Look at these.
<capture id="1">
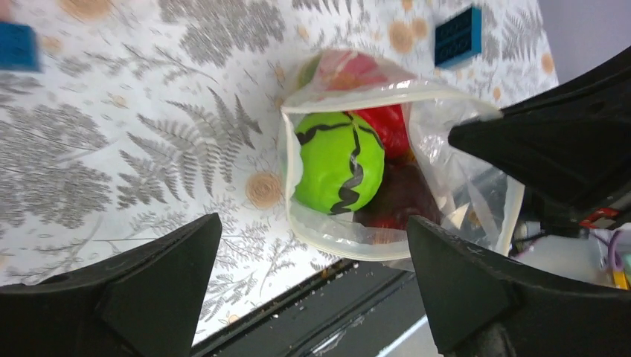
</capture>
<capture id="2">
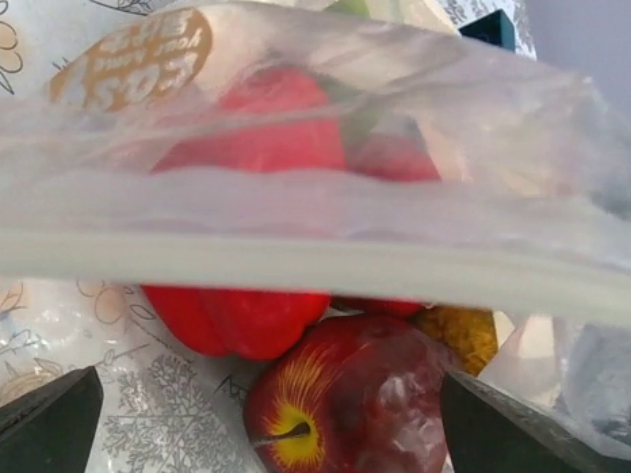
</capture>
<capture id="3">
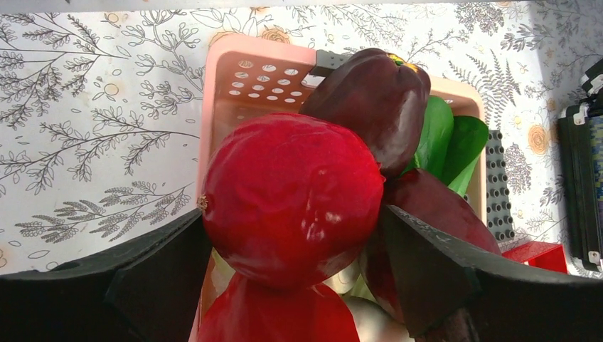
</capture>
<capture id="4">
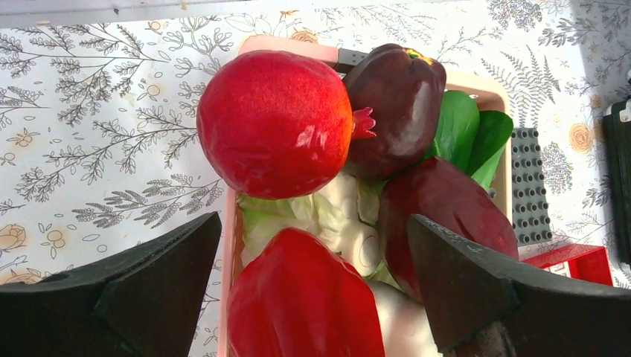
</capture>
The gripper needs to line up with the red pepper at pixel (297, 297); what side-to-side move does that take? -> From here, 0.6 centimetres left.
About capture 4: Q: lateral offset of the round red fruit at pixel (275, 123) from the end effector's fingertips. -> Something like 1.4 centimetres left.
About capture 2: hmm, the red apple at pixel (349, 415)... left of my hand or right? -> Right, I think.
